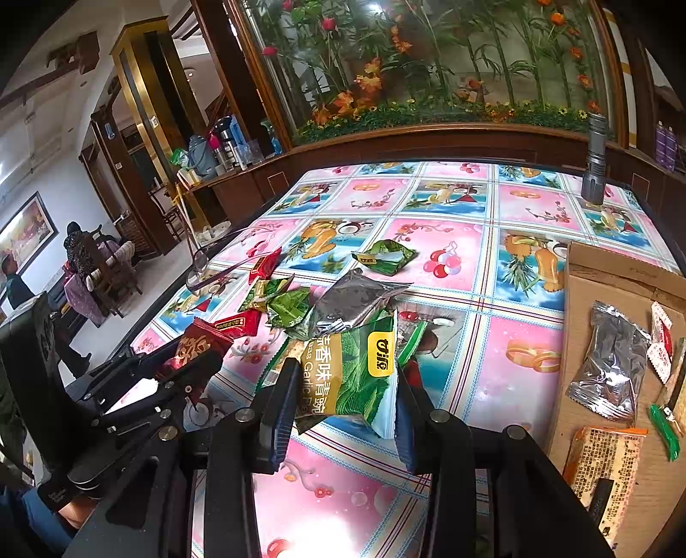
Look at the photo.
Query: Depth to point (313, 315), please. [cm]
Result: 23.6
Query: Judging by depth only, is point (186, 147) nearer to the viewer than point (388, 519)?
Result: No
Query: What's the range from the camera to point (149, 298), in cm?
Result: 219.1
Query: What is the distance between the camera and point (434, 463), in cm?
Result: 6.2
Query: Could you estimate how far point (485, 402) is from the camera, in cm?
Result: 14.8
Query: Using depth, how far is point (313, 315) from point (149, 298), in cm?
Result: 273.1
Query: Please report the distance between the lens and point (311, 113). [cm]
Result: 118.5
